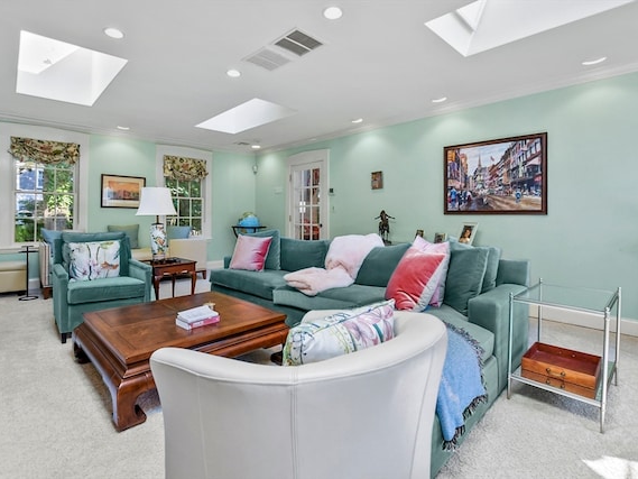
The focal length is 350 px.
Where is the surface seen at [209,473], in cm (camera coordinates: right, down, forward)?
(-26, 55, 82)

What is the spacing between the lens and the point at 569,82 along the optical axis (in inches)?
137

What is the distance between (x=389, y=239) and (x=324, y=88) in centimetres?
228

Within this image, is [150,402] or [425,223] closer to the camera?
[150,402]

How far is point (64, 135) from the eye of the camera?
523 cm

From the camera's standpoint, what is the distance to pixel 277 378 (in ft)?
2.27

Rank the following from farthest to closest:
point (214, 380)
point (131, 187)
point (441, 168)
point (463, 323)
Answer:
point (131, 187), point (441, 168), point (463, 323), point (214, 380)

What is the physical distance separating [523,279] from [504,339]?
0.62 meters

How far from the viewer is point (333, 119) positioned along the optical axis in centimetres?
495

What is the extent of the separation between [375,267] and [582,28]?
7.77ft

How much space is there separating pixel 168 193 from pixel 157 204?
0.63 ft

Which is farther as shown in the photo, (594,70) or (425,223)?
(425,223)

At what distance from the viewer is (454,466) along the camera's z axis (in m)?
1.49

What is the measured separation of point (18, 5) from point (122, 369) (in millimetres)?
2485

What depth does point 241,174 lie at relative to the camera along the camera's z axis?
23.8 feet

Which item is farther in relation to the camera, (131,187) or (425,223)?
(131,187)

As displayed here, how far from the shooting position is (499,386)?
6.61 ft

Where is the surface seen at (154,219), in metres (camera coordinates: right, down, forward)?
(-2.92, -0.36, 6.16)

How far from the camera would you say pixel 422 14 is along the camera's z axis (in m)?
2.39

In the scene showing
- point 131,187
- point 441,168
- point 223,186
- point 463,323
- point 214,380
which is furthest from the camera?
point 223,186

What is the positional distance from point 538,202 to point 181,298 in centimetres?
364

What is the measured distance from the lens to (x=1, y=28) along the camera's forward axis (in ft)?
8.48

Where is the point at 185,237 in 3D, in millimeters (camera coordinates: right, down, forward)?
(-2363, -41, 6159)
